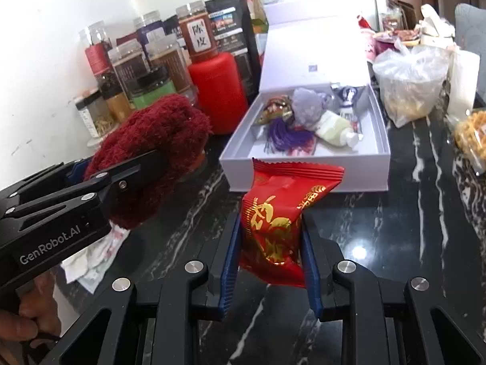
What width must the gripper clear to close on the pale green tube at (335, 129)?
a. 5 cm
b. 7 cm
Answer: a
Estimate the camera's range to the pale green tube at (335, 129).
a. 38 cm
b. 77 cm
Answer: a
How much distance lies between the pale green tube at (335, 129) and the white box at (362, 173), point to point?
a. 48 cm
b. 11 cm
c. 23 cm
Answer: b
